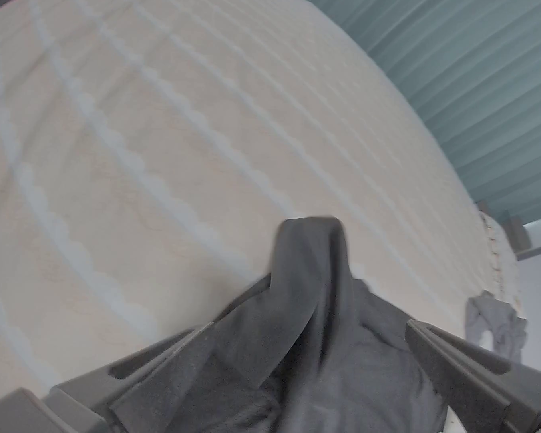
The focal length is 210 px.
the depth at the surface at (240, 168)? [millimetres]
192 millimetres

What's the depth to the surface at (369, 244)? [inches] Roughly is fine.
9 inches

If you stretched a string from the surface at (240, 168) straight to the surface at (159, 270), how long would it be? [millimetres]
110 millimetres

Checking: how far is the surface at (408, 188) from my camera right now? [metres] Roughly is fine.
0.36 metres

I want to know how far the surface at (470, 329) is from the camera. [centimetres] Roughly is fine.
29 centimetres

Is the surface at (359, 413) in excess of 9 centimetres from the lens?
yes

